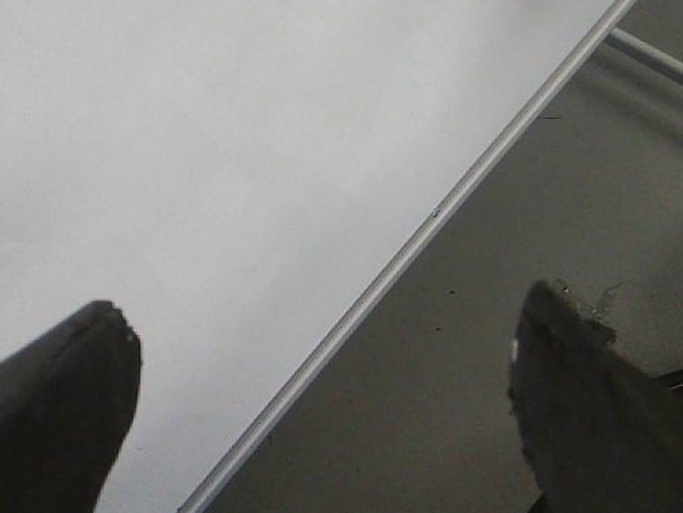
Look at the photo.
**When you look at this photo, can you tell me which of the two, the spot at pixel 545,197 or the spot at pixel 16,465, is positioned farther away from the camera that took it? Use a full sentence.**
Between the spot at pixel 545,197 and the spot at pixel 16,465, the object deeper in the scene is the spot at pixel 545,197.

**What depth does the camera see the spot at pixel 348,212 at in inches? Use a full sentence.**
The camera sees the spot at pixel 348,212 at a depth of 17.2 inches.

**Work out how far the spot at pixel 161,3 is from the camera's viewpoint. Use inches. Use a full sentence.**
The spot at pixel 161,3 lies at roughly 12.4 inches from the camera.

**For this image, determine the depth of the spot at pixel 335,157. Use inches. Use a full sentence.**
The z-distance from the camera to the spot at pixel 335,157 is 16.2 inches.

